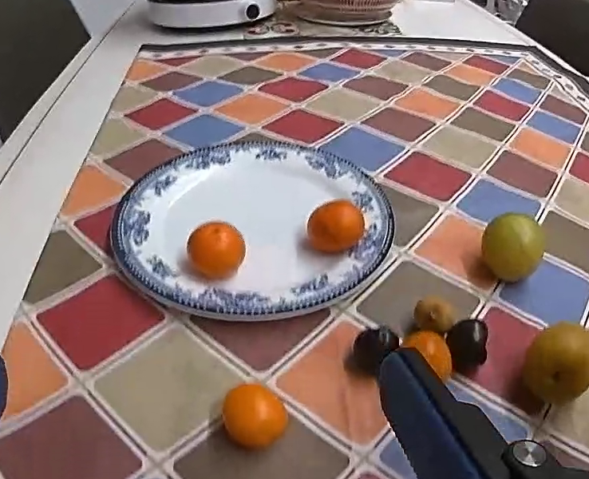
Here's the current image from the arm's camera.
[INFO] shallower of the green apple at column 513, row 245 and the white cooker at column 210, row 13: the green apple
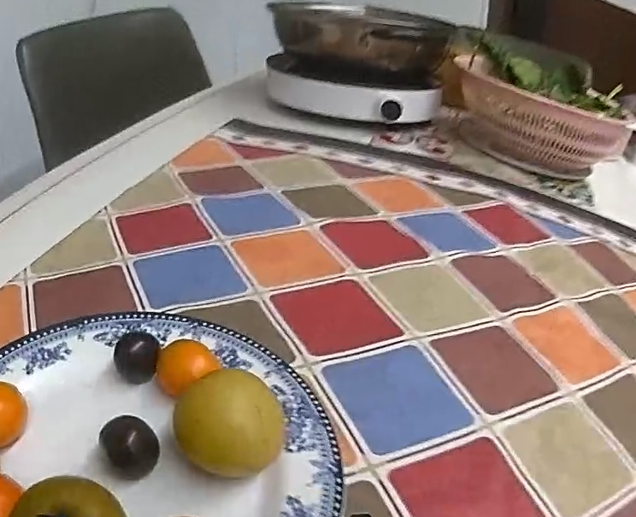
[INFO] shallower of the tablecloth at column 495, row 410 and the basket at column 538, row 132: the tablecloth
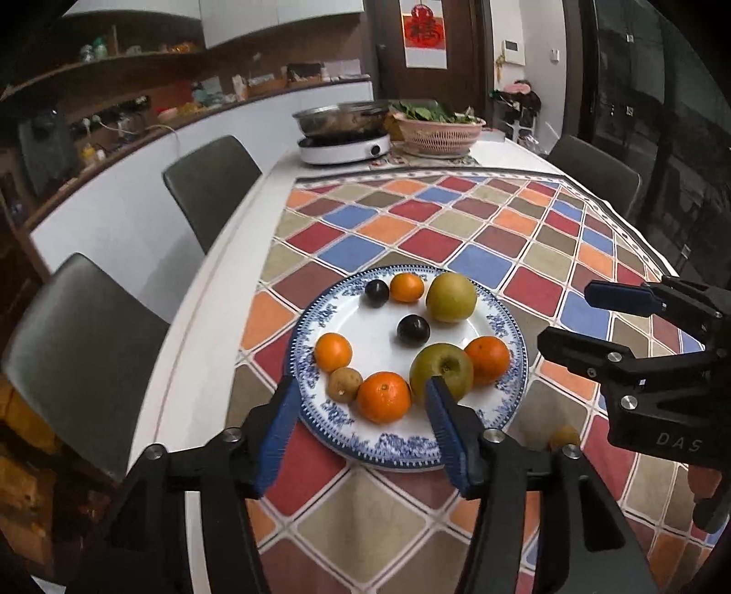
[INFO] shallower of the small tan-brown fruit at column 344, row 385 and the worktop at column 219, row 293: the small tan-brown fruit
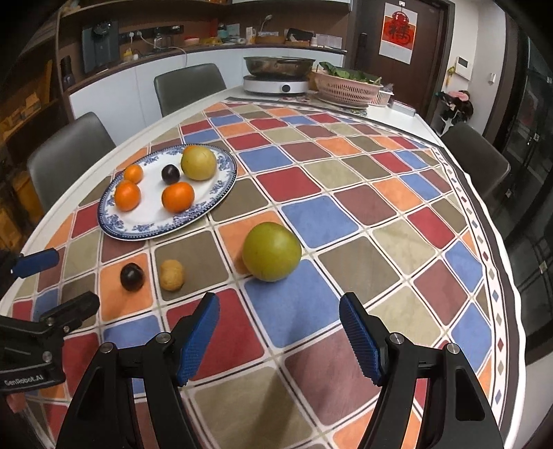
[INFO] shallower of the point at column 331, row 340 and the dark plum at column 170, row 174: the point at column 331, row 340
